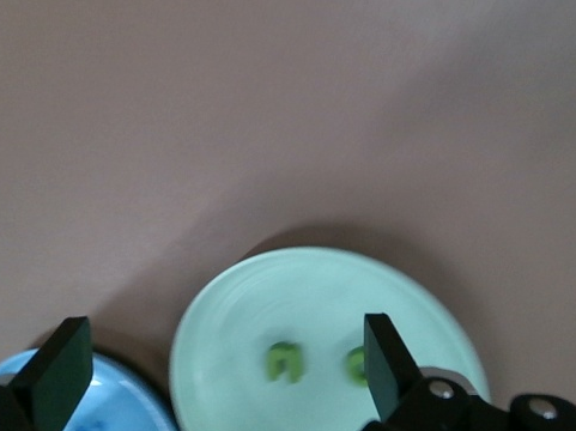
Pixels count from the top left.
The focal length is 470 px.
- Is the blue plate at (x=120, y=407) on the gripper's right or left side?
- left
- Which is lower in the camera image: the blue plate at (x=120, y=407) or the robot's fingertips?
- the blue plate at (x=120, y=407)
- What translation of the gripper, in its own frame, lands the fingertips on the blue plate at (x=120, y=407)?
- 9.6 cm to the left, then 15.9 cm down, then 17.6 cm forward
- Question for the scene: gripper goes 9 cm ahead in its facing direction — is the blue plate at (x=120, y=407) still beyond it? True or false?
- true
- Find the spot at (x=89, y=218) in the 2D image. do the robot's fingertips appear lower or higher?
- lower
